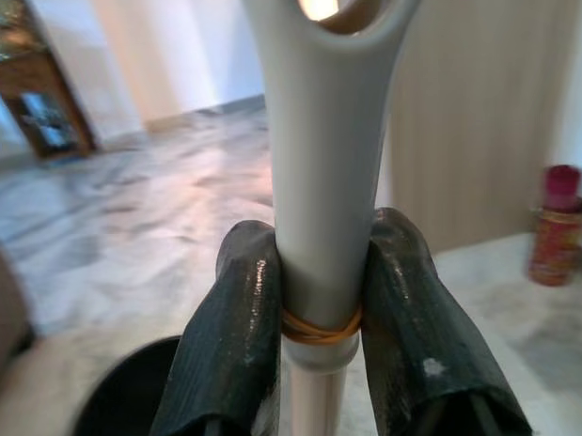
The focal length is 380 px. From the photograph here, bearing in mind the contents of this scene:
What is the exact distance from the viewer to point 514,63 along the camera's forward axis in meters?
0.85

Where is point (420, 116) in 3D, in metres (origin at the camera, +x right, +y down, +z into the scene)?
(0.299, -0.235, 0.879)

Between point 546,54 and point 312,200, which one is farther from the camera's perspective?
point 546,54

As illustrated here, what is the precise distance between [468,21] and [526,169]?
43.5 centimetres

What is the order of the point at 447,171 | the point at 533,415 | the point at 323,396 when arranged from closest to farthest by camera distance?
the point at 323,396, the point at 533,415, the point at 447,171

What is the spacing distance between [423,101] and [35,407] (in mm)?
1161

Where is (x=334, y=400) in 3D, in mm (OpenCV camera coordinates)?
(14, 57, 120)

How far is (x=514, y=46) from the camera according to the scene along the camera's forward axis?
2.737ft

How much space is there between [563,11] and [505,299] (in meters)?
0.66

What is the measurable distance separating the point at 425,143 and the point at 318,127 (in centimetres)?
92.8

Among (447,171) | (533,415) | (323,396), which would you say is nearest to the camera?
(323,396)

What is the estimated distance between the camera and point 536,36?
2.730 ft

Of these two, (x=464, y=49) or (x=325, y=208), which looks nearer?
(x=325, y=208)

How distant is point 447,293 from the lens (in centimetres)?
6.9

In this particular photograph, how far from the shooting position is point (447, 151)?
3.083 ft

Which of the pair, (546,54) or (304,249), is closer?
(304,249)

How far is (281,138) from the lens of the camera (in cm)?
6.6

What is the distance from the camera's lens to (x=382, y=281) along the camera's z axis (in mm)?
74

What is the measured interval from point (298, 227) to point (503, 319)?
1.02 metres

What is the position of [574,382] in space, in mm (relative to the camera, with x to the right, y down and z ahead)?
(592, 345, 801)

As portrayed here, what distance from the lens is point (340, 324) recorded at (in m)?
0.09

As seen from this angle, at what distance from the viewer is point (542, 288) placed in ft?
3.21

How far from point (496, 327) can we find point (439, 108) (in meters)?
0.53
